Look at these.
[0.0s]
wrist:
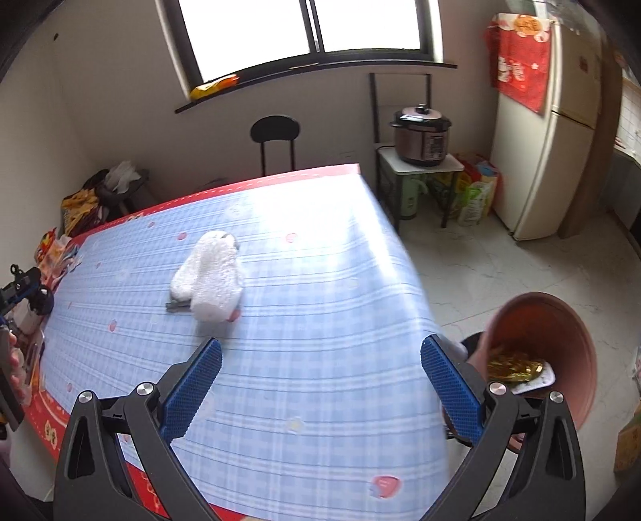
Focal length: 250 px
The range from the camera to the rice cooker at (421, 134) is 0.905 m.
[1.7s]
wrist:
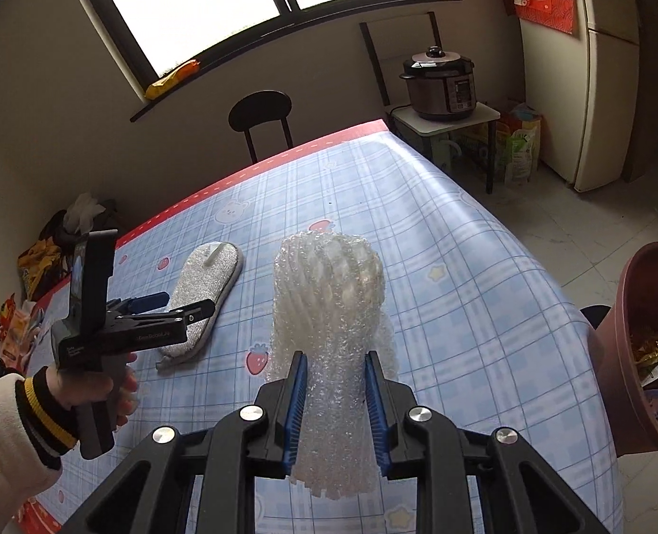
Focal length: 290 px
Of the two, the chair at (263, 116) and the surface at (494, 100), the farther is the surface at (494, 100).
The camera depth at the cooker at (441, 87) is 0.839 m.
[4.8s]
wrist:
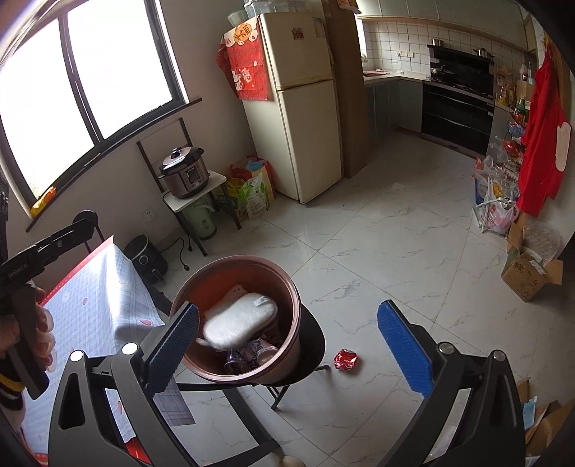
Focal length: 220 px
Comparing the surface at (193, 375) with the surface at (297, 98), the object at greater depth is the surface at (297, 98).
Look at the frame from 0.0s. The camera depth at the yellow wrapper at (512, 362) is 0.331 m.
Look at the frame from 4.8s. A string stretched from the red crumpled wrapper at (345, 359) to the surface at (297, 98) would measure 1.398 m.
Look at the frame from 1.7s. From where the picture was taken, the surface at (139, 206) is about 1.249 m away.
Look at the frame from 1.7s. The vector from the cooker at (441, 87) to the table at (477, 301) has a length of 0.971 m.
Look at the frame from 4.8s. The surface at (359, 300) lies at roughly 1.061 m from the camera.
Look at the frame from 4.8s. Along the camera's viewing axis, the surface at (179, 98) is 1.276 m out.
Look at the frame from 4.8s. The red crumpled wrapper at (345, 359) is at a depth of 0.832 m.
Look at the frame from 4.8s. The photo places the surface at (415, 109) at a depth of 2.036 m.
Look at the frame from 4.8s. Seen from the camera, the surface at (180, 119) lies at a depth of 1.252 m.
